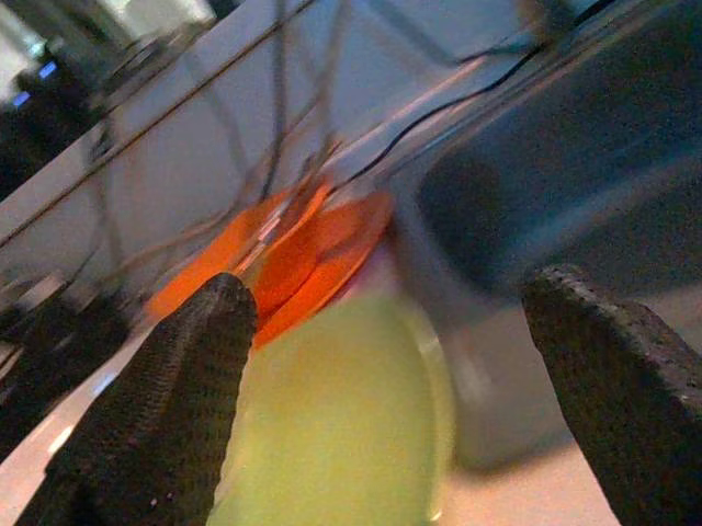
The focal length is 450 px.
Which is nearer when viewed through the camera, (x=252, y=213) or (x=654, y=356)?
(x=654, y=356)

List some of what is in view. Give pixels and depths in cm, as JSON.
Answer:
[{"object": "orange plate", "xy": [295, 256], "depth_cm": 37.7}]

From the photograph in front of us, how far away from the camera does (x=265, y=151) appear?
556 millimetres

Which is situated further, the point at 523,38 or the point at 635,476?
the point at 523,38

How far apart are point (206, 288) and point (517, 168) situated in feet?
1.544

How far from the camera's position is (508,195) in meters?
0.498

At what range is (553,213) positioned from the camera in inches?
20.04

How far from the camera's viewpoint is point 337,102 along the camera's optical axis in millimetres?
544

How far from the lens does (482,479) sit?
160 mm

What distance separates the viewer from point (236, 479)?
23.9cm

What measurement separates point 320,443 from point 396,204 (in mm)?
267

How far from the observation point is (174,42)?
0.481m

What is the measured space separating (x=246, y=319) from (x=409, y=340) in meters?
0.137

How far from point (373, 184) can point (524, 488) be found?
40.1 cm

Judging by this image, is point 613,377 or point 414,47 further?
point 414,47

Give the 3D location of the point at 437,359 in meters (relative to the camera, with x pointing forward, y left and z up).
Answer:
(0.211, -0.040, -0.045)

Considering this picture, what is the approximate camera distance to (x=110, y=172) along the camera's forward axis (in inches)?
22.45

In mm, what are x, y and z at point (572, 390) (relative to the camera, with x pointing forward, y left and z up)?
(84, -42, -24)
